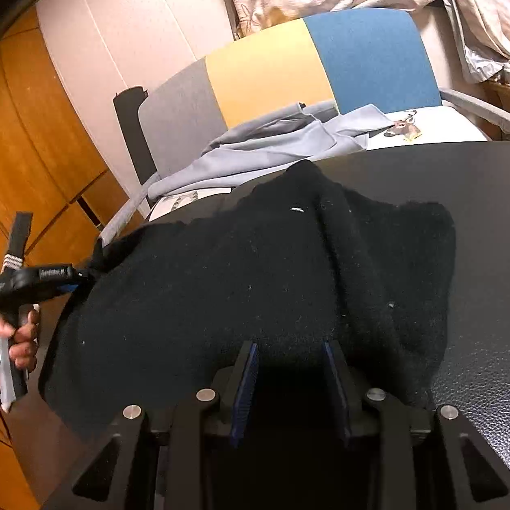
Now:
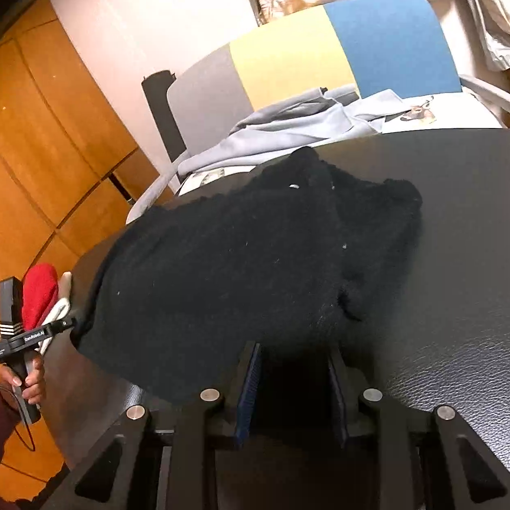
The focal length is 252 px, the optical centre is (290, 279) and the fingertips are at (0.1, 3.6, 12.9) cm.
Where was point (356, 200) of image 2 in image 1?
[382, 224]
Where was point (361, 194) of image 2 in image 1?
[388, 218]
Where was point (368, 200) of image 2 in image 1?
[397, 225]
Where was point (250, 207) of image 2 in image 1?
[246, 232]
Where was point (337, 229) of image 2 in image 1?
[366, 255]
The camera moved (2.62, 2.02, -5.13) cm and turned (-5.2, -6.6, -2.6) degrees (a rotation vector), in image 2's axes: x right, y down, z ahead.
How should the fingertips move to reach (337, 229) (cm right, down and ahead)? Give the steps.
In image 1: (366, 255)
Lens distortion: small
Without the rotation = (366, 255) rotated by (5.2, 6.6, 2.6) degrees = (402, 234)
Shift in x = 402 − 337 = 65 px
Pixels from centre = 402 − 290 = 112 px
Depth = (focal length × move right − pixels from centre × move ahead) / shift = (252 × 2.62 − 112 × (-5.13)) / 65 = (660.24 − (-574.56)) / 65 = 1234.8 / 65 = 19.0 cm
Right of the camera ≈ 3.7 cm
Down from the camera ≈ -3.9 cm
Offset = (right, down, depth) − fingertips = (3.7, -3.9, 19.0) − (0.1, 3.6, 12.9) = (3.6, -7.5, 6.1) cm
Between the fingers? no
